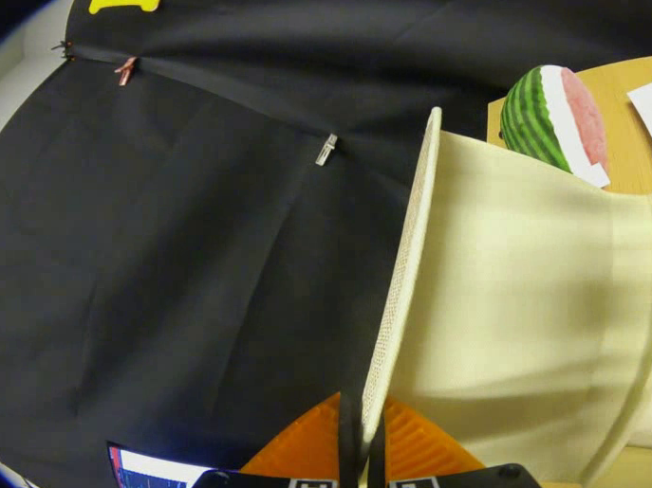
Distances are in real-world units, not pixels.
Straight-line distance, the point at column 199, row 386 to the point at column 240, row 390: 11.8 centimeters.
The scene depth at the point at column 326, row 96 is 79.1 centimeters.
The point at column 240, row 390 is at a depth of 76.2 centimeters.
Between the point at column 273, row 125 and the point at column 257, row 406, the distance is 94.6 centimeters.
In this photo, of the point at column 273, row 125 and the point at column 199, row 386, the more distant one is the point at column 273, row 125.
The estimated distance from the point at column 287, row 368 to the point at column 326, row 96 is 88.8 centimeters.
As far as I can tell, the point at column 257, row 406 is 76.9 centimeters from the camera.
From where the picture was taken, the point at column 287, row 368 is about 81.5 centimeters away.
